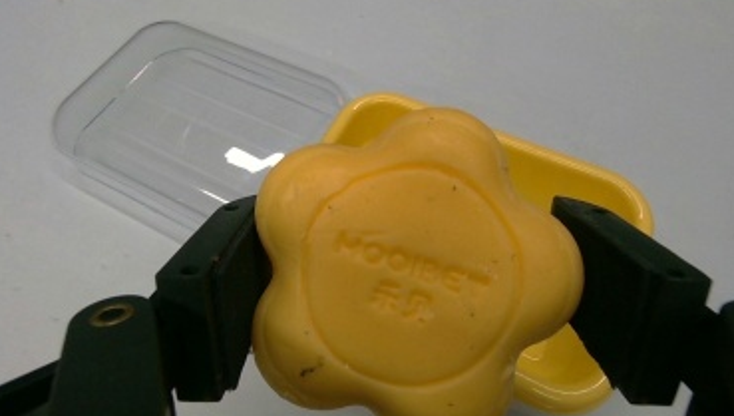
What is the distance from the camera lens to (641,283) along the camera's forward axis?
0.069 meters

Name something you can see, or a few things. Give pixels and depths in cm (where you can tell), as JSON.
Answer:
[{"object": "yellow flower-shaped soap", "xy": [414, 285], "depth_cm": 6.9}, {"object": "yellow soap dish", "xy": [607, 196], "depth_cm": 16.6}, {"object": "clear plastic lid", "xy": [193, 124]}]

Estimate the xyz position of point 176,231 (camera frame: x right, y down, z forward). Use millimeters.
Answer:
(-88, 11, 200)

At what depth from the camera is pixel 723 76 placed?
0.236 metres

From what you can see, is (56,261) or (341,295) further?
(56,261)

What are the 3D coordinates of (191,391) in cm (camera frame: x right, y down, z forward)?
(-2.8, 2.9, 6.8)

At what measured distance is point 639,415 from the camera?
0.161 metres

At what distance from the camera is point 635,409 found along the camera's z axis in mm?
162

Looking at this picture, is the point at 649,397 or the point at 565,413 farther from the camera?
the point at 565,413

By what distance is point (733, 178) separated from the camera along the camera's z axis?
0.206 metres

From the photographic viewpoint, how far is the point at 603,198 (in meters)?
0.168

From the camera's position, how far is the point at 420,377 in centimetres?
6.9

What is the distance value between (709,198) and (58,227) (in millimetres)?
307

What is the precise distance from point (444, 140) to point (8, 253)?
0.219 meters

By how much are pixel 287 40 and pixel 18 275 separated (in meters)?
0.180

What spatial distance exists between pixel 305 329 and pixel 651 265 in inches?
2.24

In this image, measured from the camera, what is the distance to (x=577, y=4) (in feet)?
0.869
